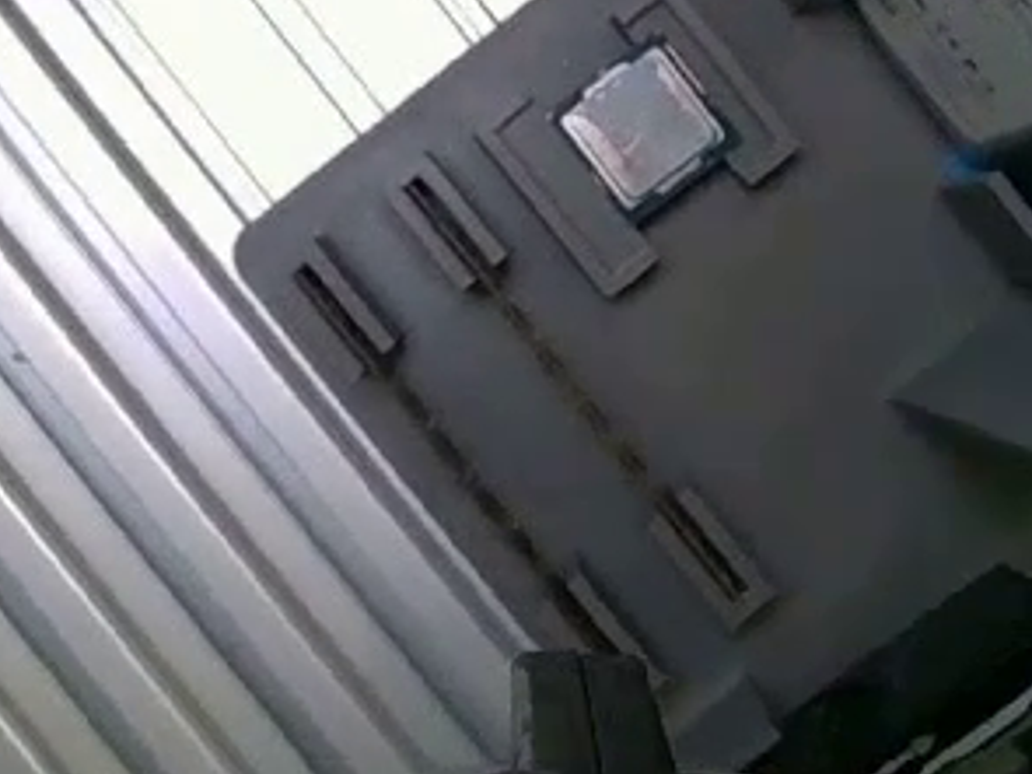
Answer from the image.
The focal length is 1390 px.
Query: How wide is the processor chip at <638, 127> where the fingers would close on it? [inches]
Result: 1.3
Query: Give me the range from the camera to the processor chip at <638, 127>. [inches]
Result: 14.1
